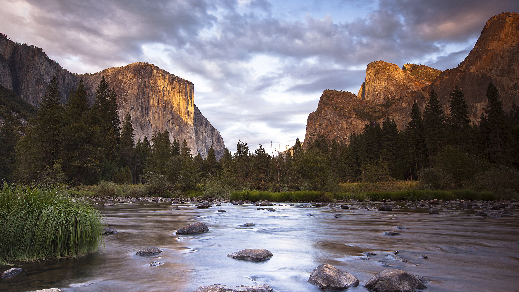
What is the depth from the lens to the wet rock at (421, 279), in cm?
353.1
